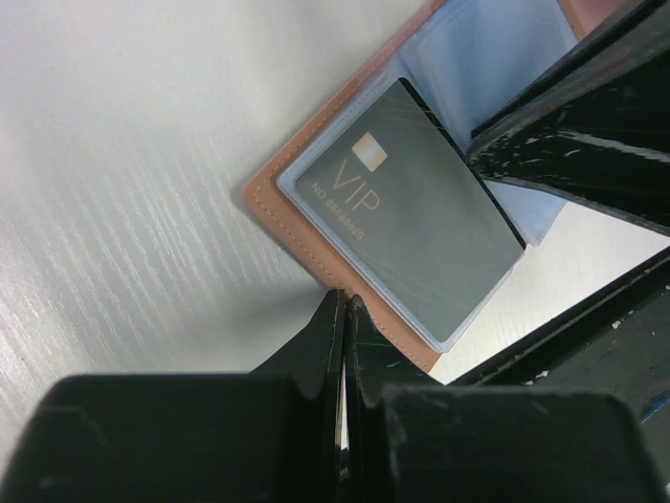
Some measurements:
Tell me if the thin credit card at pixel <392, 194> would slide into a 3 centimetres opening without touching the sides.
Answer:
no
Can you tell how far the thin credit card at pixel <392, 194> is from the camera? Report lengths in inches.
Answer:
5.8 inches
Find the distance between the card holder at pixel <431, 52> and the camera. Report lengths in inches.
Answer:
6.0 inches
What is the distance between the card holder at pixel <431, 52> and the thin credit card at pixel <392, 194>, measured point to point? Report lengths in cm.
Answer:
5.6 centimetres
